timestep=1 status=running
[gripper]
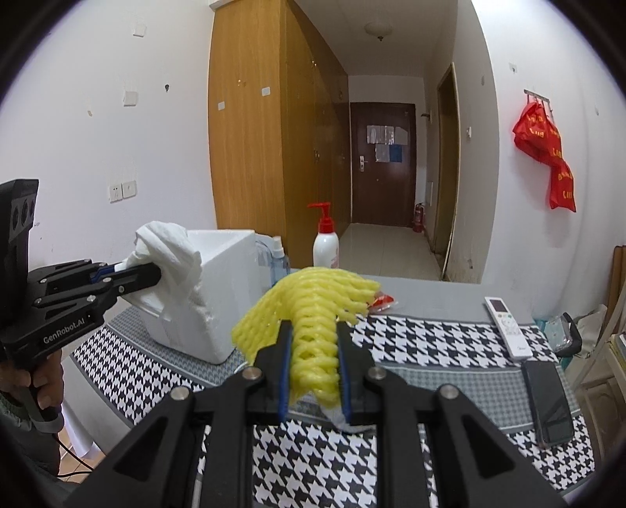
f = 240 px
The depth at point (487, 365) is 28 cm.
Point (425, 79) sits 243 cm from the camera.
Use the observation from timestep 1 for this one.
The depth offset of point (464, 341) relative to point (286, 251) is -129 cm.
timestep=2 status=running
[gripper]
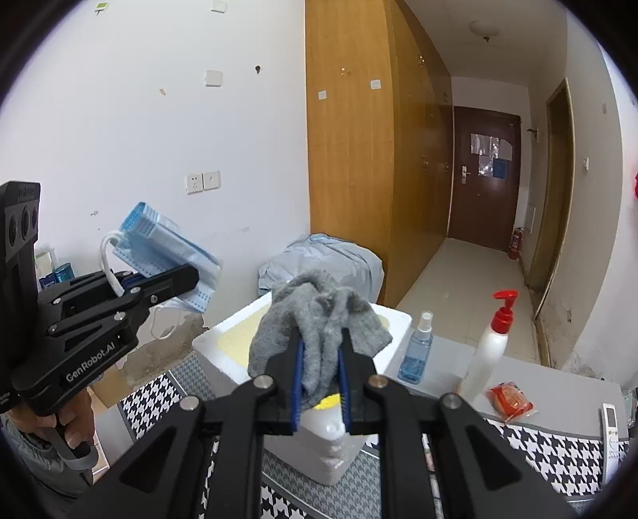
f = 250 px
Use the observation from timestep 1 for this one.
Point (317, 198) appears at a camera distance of 211 cm.
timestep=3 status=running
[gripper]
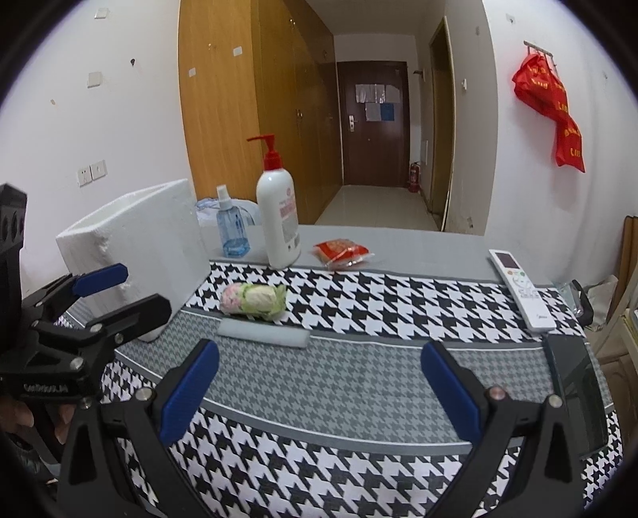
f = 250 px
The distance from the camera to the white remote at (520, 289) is 25 cm.
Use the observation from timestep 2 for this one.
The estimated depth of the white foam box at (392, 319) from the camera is 26 cm.
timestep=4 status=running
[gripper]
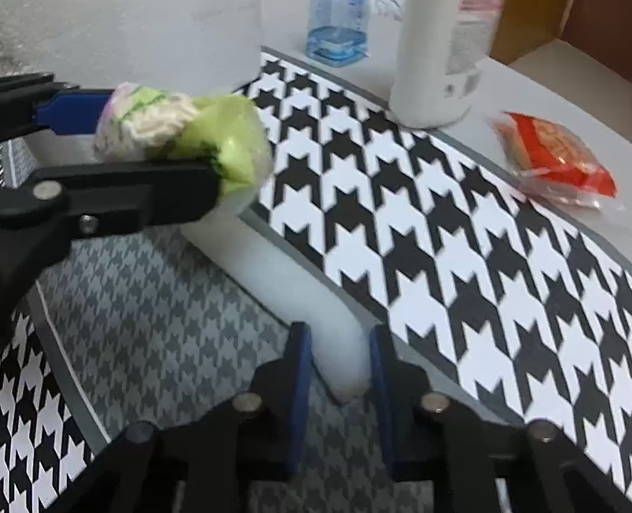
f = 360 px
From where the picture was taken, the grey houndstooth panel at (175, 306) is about 14 cm away.
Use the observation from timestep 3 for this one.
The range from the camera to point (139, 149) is 97 cm.
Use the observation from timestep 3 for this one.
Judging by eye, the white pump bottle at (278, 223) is 33 cm from the camera.
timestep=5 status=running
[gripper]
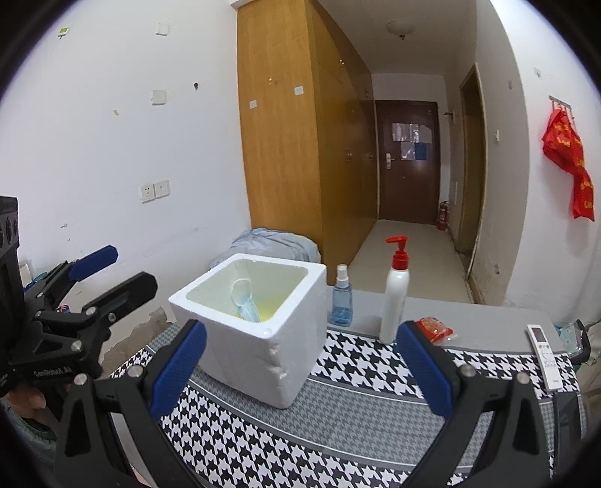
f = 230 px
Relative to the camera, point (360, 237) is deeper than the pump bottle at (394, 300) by 224 cm.
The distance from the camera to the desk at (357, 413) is 27 cm.
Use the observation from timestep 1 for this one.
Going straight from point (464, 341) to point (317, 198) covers 193 cm.
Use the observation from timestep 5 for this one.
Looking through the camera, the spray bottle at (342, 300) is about 43 cm away.
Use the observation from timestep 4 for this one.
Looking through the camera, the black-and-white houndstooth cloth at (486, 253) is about 16 cm away.
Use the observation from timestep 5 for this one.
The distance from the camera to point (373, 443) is 21 cm.
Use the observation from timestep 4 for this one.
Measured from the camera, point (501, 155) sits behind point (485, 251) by 4 cm.
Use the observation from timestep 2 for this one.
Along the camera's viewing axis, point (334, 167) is 139 cm out.
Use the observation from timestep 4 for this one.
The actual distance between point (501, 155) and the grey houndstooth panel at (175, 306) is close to 20 cm.
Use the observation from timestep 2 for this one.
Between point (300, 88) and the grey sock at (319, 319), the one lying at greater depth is point (300, 88).
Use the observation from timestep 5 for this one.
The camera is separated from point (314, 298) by 31 cm.
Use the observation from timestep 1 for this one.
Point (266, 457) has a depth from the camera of 19 cm.
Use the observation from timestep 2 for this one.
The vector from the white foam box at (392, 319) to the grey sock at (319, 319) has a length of 17 cm.
